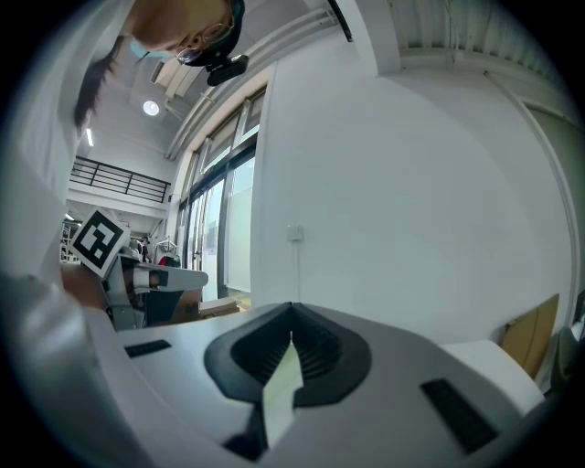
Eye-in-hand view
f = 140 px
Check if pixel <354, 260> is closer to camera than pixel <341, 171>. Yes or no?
yes
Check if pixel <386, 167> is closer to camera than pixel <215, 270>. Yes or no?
yes
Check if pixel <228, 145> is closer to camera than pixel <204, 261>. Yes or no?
no
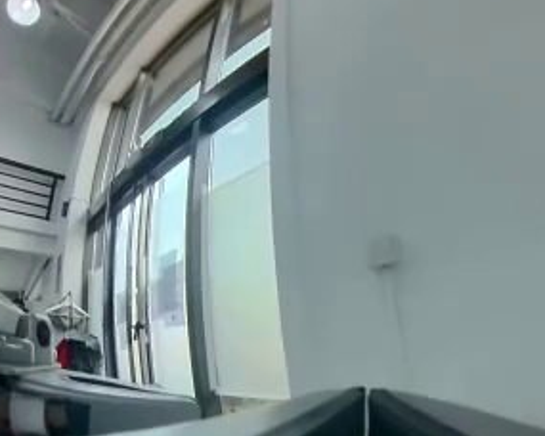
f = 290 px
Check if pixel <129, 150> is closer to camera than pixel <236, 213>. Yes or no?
no
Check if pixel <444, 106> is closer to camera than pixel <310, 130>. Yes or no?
yes
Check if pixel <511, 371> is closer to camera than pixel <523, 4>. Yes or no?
yes
